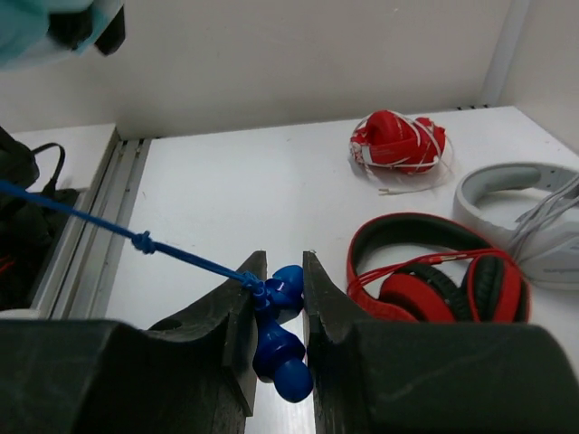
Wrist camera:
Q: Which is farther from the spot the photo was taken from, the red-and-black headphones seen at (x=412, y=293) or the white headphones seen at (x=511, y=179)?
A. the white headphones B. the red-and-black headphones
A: A.
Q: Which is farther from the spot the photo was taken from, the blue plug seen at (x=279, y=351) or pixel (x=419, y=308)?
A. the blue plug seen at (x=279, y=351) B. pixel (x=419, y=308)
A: B.
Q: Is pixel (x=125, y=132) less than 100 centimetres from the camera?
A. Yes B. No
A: A.
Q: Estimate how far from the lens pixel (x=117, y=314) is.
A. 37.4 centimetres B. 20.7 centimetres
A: A.
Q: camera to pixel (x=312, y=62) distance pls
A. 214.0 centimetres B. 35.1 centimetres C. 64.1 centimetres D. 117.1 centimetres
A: C.
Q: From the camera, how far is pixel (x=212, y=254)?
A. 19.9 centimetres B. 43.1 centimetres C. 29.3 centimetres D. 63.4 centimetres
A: B.
